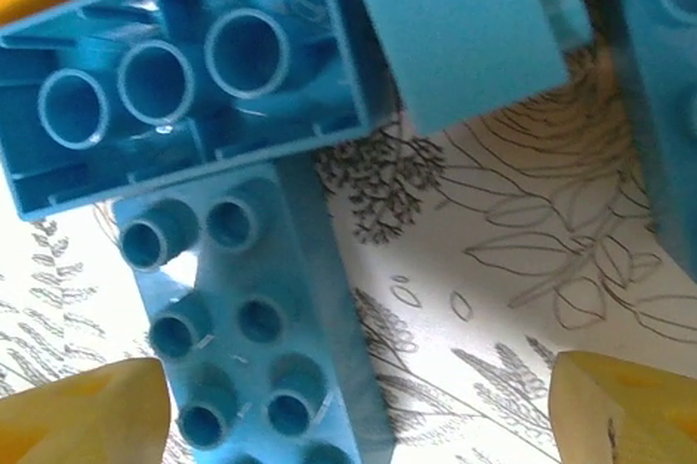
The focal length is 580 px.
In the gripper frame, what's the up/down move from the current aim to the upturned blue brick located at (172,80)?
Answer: Up 0.043 metres.
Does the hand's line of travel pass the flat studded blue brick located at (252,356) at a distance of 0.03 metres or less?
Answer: Yes.
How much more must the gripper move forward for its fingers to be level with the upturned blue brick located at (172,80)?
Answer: ~0.023 metres.
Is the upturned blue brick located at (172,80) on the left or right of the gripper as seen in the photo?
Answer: Left.
